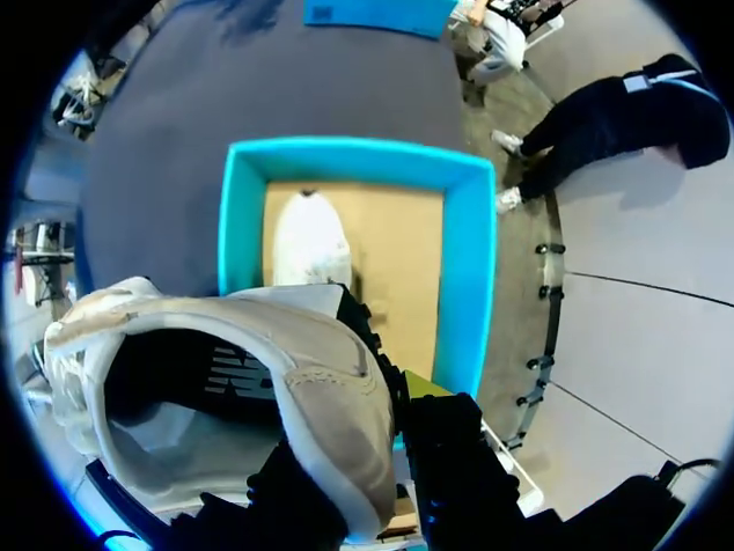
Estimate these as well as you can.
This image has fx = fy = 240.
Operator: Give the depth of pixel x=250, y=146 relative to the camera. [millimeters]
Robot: 209
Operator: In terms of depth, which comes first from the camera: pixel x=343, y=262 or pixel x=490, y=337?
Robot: pixel x=343, y=262
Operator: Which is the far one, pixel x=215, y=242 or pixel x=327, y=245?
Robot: pixel x=215, y=242
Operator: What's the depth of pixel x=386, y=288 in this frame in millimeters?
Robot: 381
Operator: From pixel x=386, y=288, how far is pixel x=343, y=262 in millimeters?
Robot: 110
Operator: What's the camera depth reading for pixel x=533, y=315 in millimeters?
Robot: 1346
